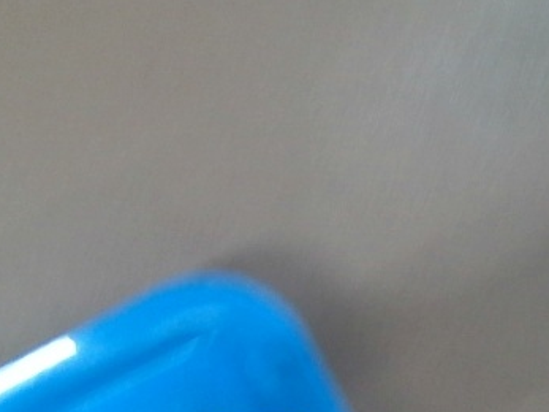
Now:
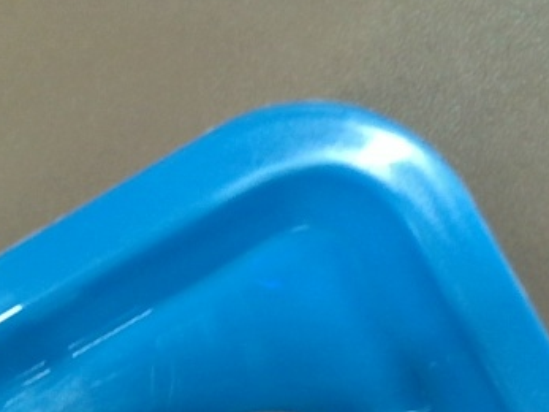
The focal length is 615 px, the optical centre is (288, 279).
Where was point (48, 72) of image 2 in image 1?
[44, 221]
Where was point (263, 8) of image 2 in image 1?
[192, 184]
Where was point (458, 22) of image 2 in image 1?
[327, 199]
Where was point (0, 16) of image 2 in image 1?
[13, 181]
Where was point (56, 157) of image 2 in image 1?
[49, 279]
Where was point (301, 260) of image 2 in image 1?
[211, 360]
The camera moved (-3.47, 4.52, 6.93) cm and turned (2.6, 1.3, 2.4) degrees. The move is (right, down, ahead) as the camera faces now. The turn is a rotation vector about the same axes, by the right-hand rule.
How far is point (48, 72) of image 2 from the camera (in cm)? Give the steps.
Match in image 1: (44, 221)
Lens distortion: small
With the camera's turn undone = (44, 221) rotated by (-2.6, -1.3, -2.4) degrees = (27, 259)
Disparity in y = 259 − 72 = 187 px
Pixels from centre = 259 − 279 = -20 px
Depth = (focal length × move down − pixels from centre × move ahead) / disparity = (615 × 4.52 − (-20) × 6.93) / 187 = (2779.8 − (-138.6)) / 187 = 2918.4 / 187 = 15.6 cm
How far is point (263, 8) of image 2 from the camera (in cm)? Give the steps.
Match in image 1: (192, 184)
Lens distortion: small
With the camera's turn undone = (192, 184) rotated by (-2.6, -1.3, -2.4) degrees = (175, 216)
Disparity in y = 216 − 8 = 208 px
Pixels from centre = 216 − 279 = -63 px
Depth = (focal length × move down − pixels from centre × move ahead) / disparity = (615 × 4.52 − (-63) × 6.93) / 208 = (2779.8 − (-436.59)) / 208 = 3216.39 / 208 = 15.5 cm
